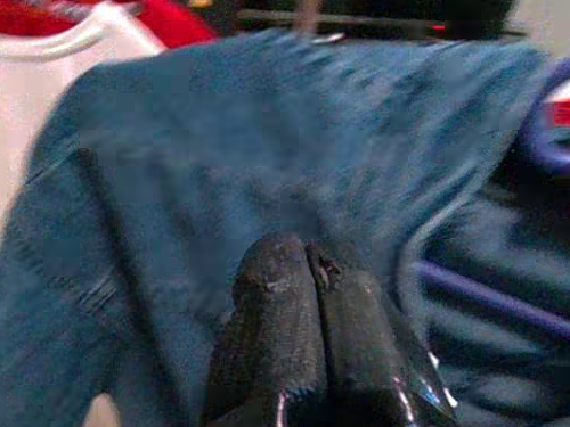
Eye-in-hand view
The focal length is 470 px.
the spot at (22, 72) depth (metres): 0.423
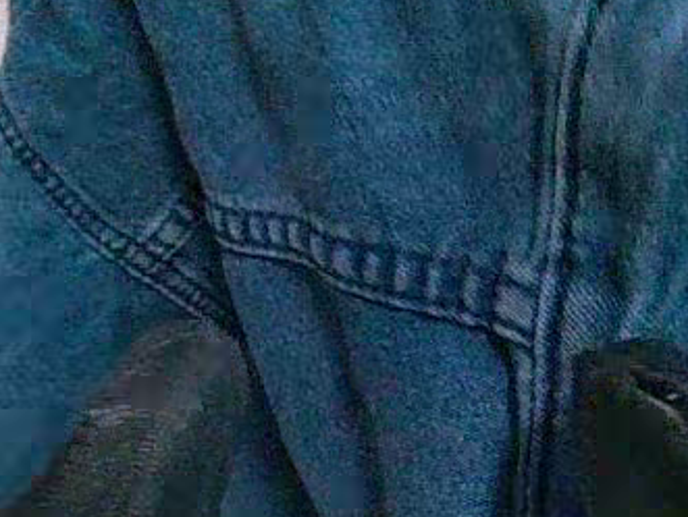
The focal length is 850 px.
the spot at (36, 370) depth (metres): 0.204
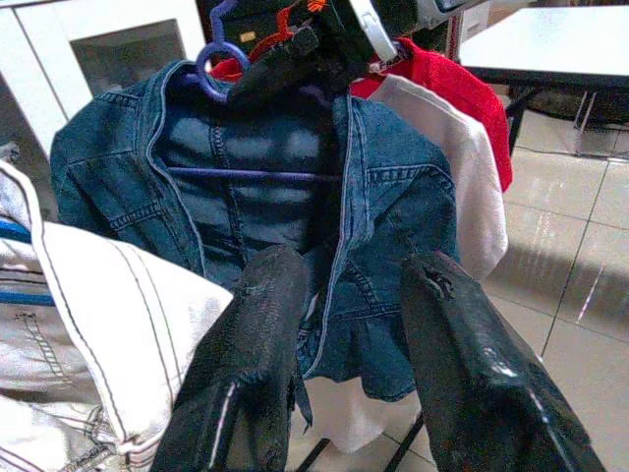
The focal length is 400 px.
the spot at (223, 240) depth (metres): 0.366
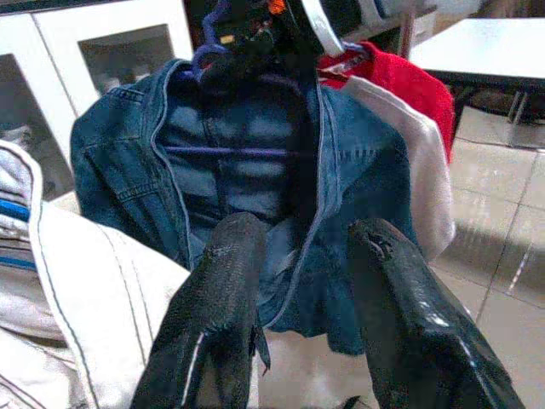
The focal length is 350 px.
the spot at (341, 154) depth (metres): 0.319
